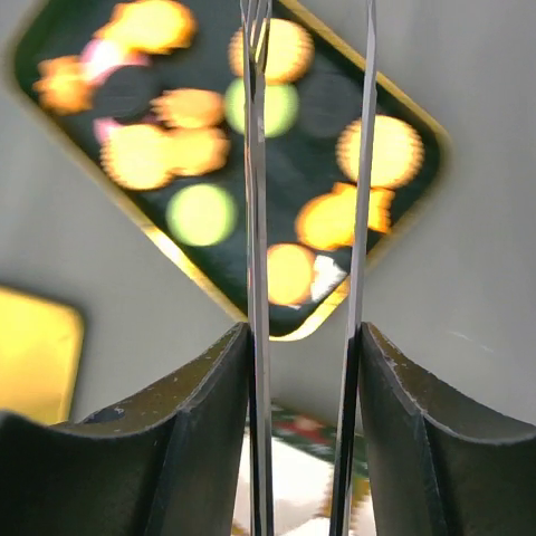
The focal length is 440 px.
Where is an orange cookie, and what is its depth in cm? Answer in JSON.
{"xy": [63, 88], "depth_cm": 33.1}
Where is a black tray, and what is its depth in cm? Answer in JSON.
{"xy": [304, 172], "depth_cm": 31.0}
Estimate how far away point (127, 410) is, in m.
0.076
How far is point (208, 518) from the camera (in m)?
0.082
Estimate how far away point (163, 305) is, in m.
0.336
